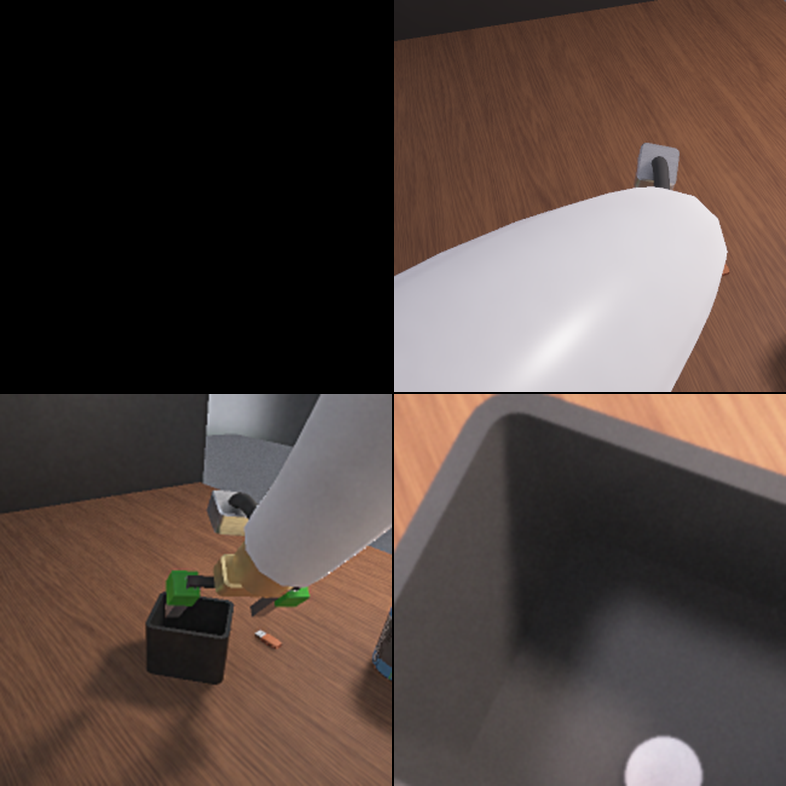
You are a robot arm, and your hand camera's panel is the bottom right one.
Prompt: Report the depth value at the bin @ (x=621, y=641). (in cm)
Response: about 19.1 cm

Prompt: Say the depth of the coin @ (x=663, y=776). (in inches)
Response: about 6.9 in

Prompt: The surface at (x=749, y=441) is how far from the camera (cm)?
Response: about 20.5 cm

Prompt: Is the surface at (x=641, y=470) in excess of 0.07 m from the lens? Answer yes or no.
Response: yes

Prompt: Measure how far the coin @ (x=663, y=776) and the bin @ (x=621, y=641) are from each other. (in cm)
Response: about 3.7 cm

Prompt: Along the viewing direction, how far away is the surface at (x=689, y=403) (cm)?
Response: about 21.3 cm

